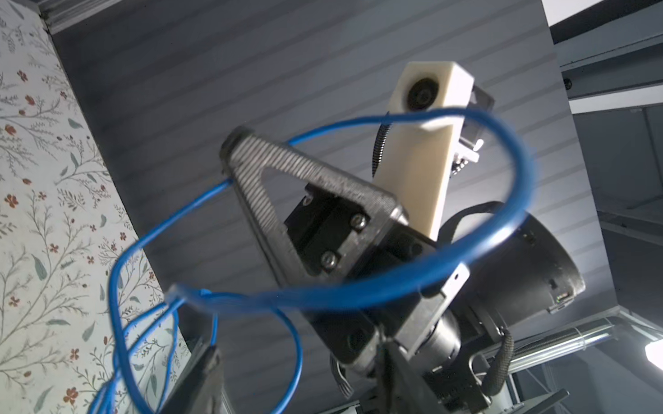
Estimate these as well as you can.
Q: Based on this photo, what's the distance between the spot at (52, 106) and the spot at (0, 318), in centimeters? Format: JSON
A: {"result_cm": 33.7}
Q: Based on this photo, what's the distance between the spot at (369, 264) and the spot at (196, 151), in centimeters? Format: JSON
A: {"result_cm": 59.4}
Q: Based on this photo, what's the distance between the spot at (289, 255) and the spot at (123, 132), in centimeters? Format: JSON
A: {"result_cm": 67.9}
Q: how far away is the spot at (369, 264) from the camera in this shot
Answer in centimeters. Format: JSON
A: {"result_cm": 14.9}
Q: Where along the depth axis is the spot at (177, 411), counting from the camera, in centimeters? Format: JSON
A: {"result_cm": 6.7}
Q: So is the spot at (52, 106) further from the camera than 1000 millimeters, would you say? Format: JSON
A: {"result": false}
